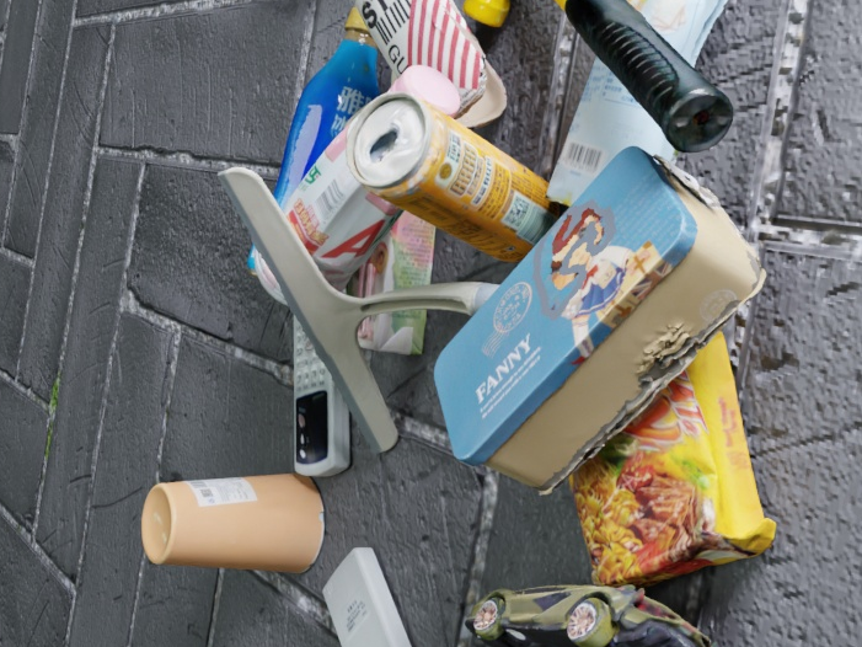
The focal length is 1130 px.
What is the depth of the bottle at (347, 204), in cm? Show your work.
Endpoints: (447, 78), (272, 297)
Physical size ≈ 18.0 cm
Size in pixels = √((447 − 272)² + (297 − 78)²) = 280 px
Depth = focal length × physical size ÷ size in pixels = 1130 × 18.0 ÷ 280 = 72.6 cm
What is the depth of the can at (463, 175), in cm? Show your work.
Endpoints: (350, 121), (548, 229)
Physical size ≈ 13.0 cm
Size in pixels = √((548 − 350)² + (229 − 121)²) = 226 px
Depth = focal length × physical size ÷ size in pixels = 1130 × 13.0 ÷ 226 = 65.0 cm
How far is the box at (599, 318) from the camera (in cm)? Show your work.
Endpoints: (715, 197), (463, 463)
Physical size ≈ 18.4 cm
Size in pixels = √((715 − 463)² + (463 − 197)²) = 366 px
Depth = focal length × physical size ÷ size in pixels = 1130 × 18.4 ÷ 366 = 56.8 cm
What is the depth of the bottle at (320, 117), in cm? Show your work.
Endpoints: (370, 38), (274, 197)
Physical size ≈ 14.2 cm
Size in pixels = √((370 − 274)² + (197 − 38)²) = 186 px
Depth = focal length × physical size ÷ size in pixels = 1130 × 14.2 ÷ 186 = 86.3 cm
